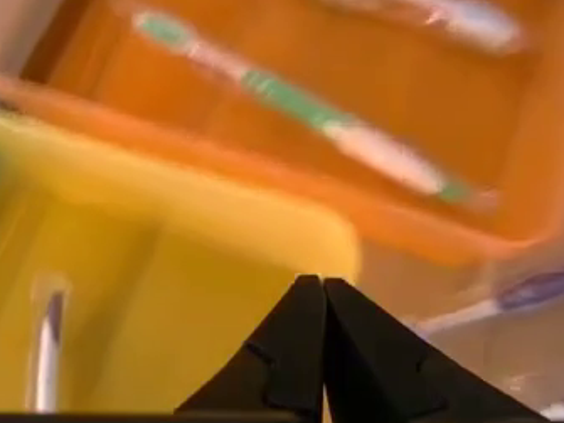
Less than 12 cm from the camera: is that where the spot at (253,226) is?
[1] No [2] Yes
[1] No
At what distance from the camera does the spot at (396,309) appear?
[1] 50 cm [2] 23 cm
[2] 23 cm
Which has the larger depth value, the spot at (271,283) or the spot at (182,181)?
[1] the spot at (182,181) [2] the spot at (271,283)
[2] the spot at (271,283)
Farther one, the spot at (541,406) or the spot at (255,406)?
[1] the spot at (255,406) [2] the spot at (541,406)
[2] the spot at (541,406)
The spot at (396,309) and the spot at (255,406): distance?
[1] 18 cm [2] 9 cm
[1] 18 cm
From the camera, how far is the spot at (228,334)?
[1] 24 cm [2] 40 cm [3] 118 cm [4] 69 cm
[1] 24 cm
